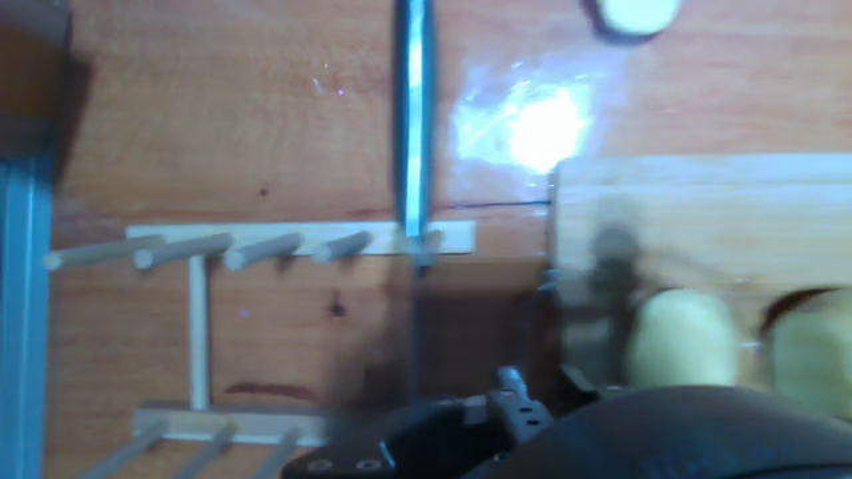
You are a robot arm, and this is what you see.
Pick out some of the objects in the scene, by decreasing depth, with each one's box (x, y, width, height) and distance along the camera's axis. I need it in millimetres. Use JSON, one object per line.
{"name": "light blue plastic object", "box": [0, 153, 53, 326], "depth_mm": 392}
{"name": "peeled potato", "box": [626, 289, 114, 100], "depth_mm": 354}
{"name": "brown cardboard box", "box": [0, 0, 71, 157], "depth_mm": 347}
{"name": "wooden cutting board", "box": [552, 153, 300, 213], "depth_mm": 345}
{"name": "peeled potato", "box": [771, 290, 81, 128], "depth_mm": 294}

